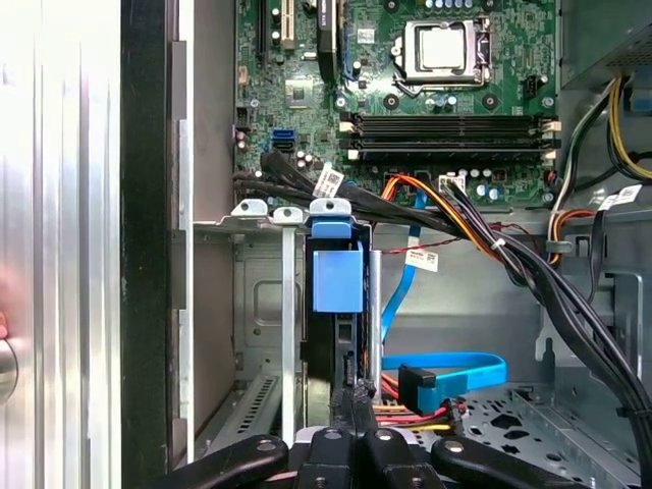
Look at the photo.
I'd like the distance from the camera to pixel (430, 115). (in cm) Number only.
30.6
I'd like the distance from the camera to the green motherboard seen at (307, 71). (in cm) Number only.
30.9
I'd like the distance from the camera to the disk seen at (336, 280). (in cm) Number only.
17.1
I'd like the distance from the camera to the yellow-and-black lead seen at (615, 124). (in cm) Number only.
27.8
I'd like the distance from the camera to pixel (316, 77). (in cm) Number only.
30.9
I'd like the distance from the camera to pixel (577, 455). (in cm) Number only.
22.0
